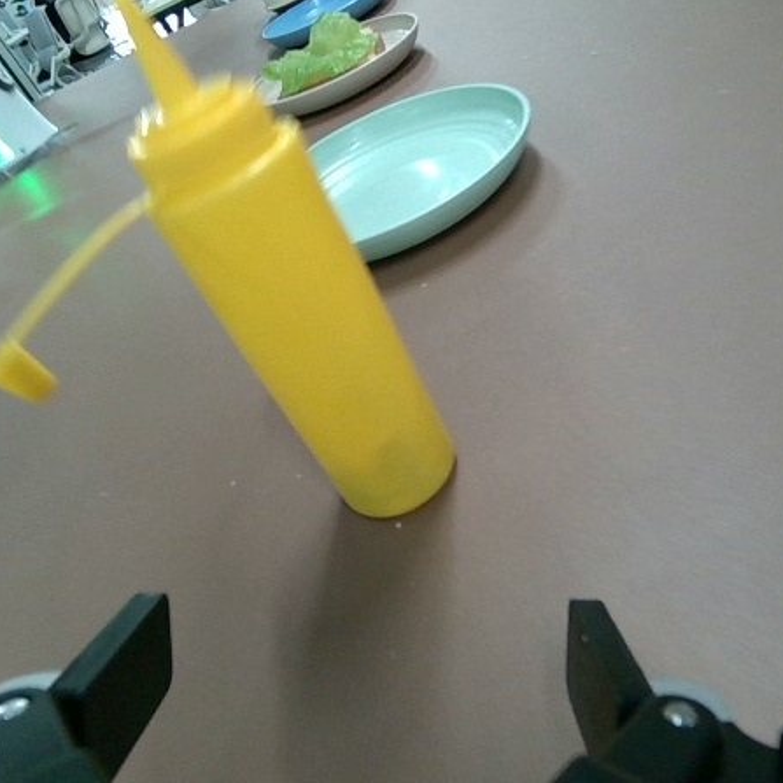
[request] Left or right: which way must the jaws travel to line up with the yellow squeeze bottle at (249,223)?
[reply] Left.
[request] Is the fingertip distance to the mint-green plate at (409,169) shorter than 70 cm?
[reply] Yes.
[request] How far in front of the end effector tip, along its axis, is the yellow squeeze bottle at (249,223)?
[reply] Around 1.8 cm.
